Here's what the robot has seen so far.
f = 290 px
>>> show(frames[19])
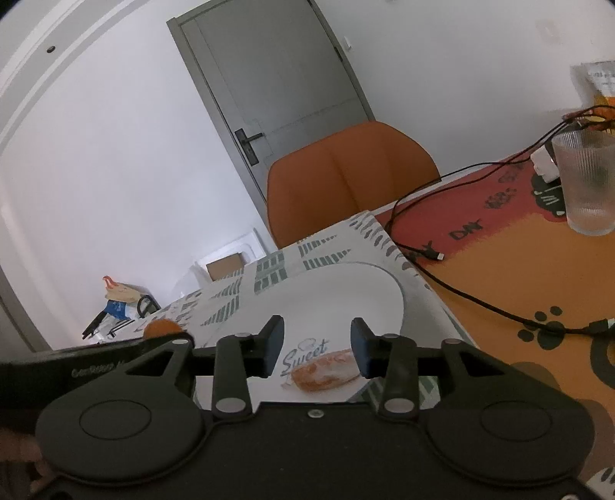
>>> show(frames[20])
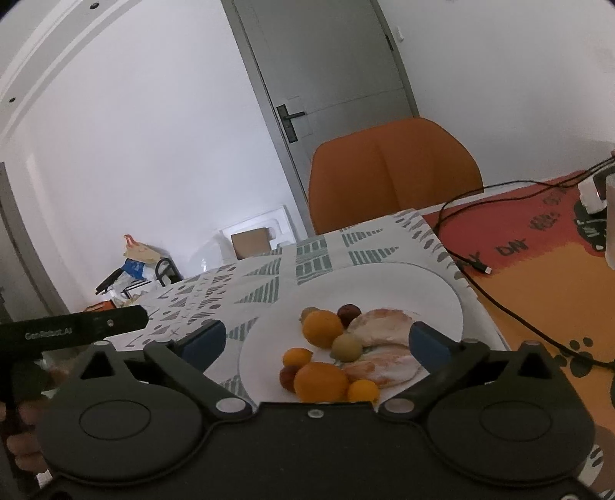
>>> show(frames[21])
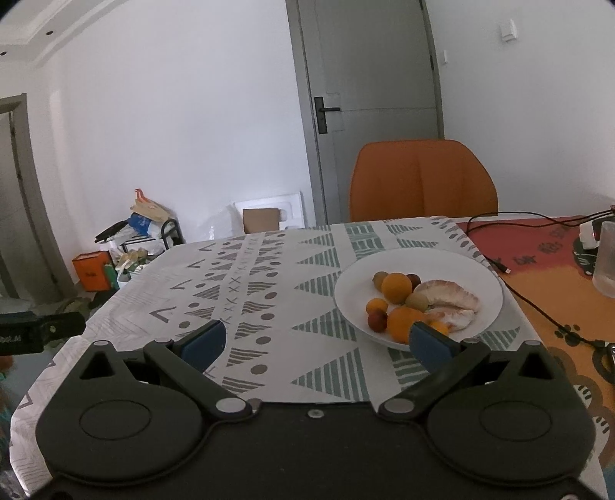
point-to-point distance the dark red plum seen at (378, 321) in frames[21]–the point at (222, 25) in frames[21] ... 1976 millimeters
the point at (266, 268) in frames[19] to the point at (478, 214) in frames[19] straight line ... 361 millimeters
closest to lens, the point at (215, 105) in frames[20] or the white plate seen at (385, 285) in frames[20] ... The white plate seen at (385, 285) in frames[20]
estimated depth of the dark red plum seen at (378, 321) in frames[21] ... 305 millimeters
